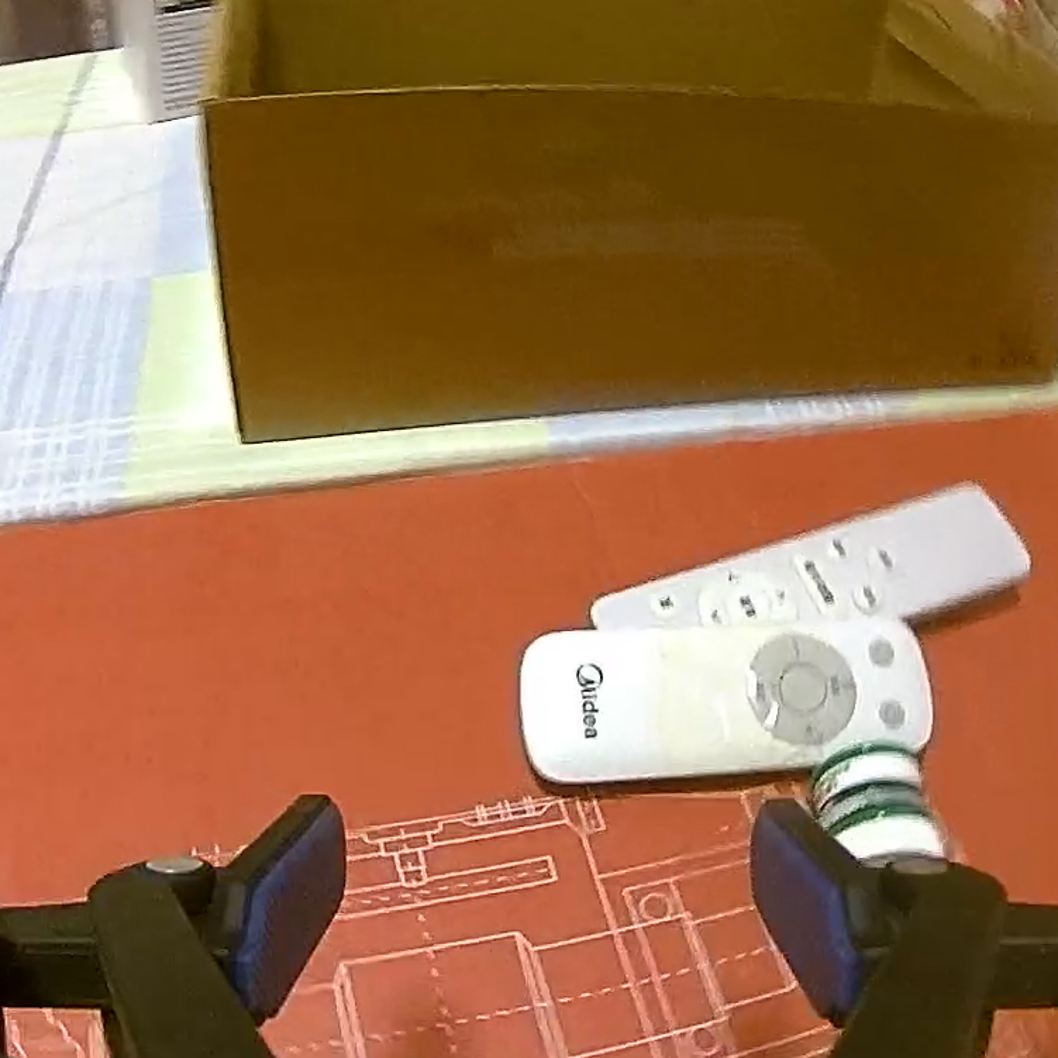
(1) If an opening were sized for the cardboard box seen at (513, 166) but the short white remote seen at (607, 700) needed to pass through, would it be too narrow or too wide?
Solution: too wide
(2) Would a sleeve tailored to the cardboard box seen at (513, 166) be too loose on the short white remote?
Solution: yes
